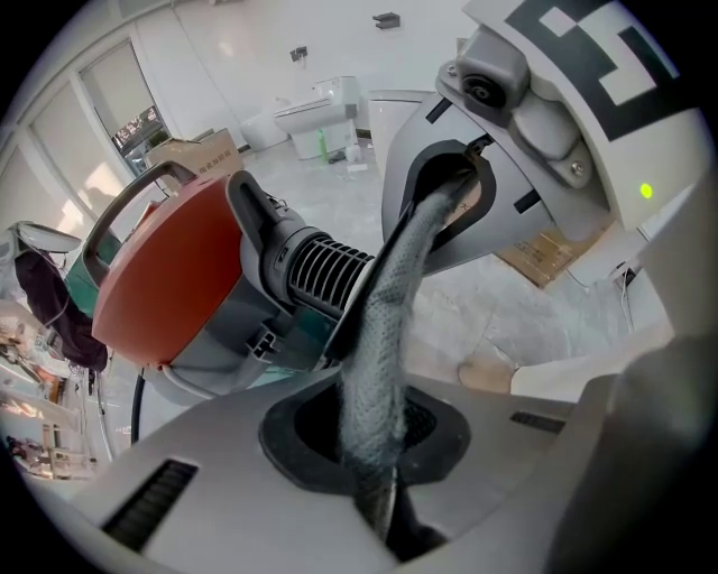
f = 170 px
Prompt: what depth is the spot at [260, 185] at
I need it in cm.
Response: Around 105.8 cm.

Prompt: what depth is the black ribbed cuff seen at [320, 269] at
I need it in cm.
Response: Around 10.6 cm.

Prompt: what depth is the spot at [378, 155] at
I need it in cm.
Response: Around 67.3 cm.

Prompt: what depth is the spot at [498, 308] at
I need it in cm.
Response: Around 45.5 cm.

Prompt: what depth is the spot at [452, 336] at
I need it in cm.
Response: Around 43.4 cm.

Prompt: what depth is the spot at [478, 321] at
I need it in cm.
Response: Around 44.5 cm.

